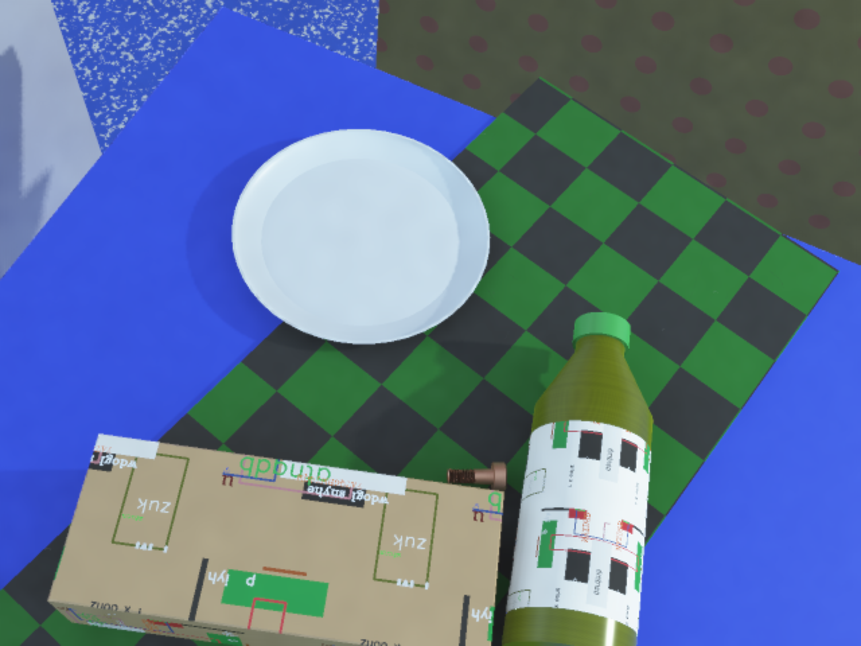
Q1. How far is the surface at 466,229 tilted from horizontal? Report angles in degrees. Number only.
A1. 22

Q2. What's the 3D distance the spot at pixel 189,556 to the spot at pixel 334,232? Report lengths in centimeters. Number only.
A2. 21.9

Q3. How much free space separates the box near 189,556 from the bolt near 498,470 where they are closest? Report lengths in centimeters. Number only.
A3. 1.3

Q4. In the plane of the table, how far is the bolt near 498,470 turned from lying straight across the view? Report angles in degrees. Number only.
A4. 1

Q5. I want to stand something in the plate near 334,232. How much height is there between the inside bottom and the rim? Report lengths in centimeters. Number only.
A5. 0.9

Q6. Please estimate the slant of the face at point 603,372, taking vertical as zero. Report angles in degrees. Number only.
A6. 63

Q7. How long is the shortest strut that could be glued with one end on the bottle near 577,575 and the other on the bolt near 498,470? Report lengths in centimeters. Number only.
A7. 1.1

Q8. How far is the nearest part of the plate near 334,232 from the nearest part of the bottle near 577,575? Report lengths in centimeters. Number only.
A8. 6.2

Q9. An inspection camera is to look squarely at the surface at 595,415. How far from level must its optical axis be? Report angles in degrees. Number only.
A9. 82

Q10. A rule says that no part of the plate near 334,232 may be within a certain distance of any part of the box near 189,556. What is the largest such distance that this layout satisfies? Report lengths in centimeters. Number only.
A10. 8.4

